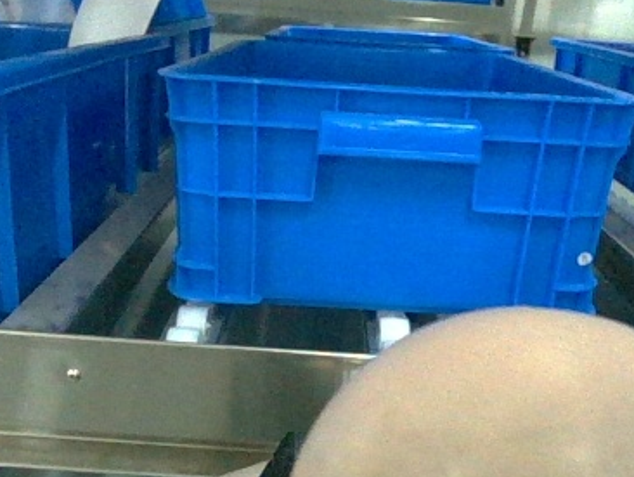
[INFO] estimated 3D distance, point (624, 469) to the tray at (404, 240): 416 mm
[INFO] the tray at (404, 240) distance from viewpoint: 484 mm
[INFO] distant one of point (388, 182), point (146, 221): point (146, 221)
